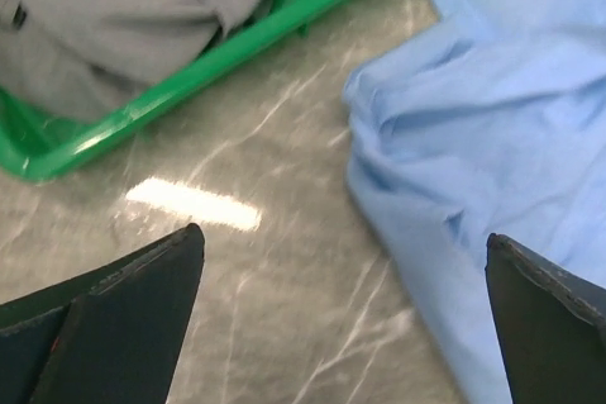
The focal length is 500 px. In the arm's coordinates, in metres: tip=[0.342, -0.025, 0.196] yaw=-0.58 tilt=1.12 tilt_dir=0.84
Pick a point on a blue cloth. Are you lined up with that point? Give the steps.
Blue cloth: at (576, 113)
Where the gripper would land if lowered vertically: (274, 266)
Gap right in the image ~ 0.195 m
Gap up in the image ~ 0.106 m
Image right, in the arm's axes = (cos(yaw), sin(yaw)) = (cos(-0.58), sin(-0.58)) = (0.836, -0.548)
Image up, in the arm's axes = (-sin(yaw), cos(yaw)) = (0.548, 0.836)
Move = gap right * image right + gap up * image up = 0.195 * (0.836, -0.548) + 0.106 * (0.548, 0.836) = (0.221, -0.018) m
Goal = tip + move = (0.342, -0.025) + (0.221, -0.018) = (0.563, -0.043) m
Distance to move = sqrt(0.221**2 + (-0.018)**2) = 0.222 m
Lined up (within 0.02 m)? 0.222 >= 0.02, so no
